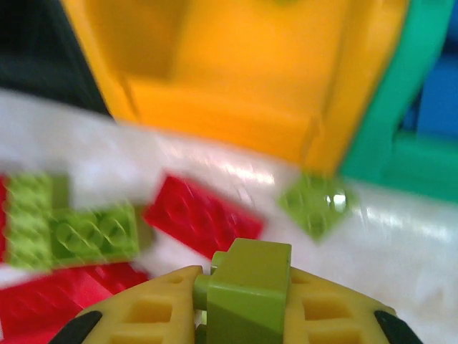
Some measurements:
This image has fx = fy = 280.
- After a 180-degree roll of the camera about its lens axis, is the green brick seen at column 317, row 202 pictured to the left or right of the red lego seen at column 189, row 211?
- Left.
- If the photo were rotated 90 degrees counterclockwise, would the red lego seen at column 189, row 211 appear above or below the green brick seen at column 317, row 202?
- Below.
